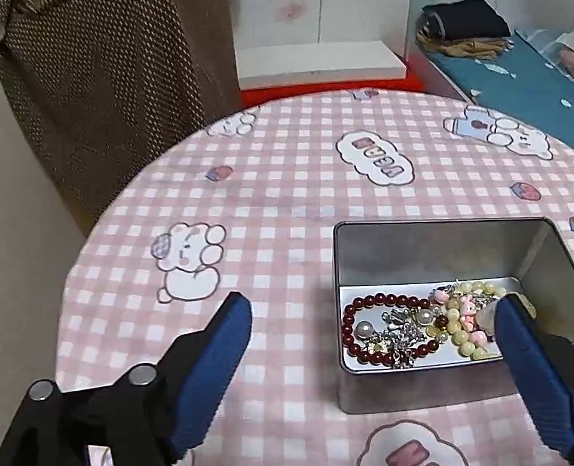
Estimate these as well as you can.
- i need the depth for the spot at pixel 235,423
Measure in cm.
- 21.2 cm
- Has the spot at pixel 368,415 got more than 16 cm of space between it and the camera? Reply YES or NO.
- YES
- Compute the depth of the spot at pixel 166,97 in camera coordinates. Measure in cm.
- 74.5 cm
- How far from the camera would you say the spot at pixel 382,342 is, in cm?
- 23.7 cm
